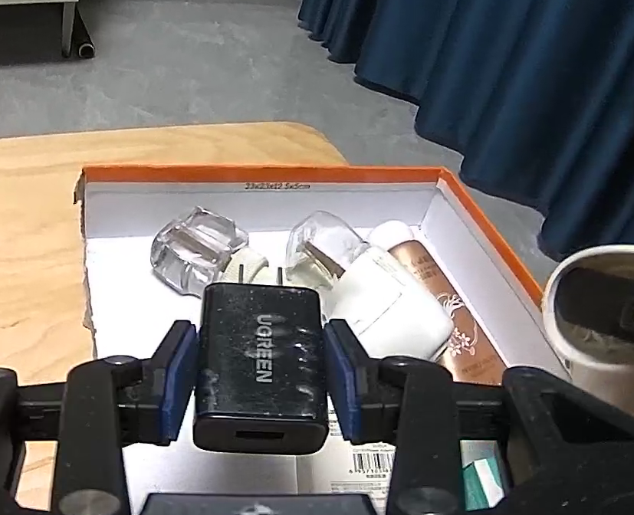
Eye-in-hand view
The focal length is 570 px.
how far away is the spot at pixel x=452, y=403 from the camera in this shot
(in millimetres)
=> Maybe 92 millimetres.
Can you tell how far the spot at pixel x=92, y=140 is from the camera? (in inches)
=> Its depth is about 14.4 inches.
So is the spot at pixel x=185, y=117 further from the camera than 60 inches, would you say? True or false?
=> false
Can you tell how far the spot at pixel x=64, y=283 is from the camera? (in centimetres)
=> That's 27.5 centimetres.
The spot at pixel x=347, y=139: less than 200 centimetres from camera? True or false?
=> true
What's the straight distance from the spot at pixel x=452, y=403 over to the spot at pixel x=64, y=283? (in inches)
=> ~9.4 inches
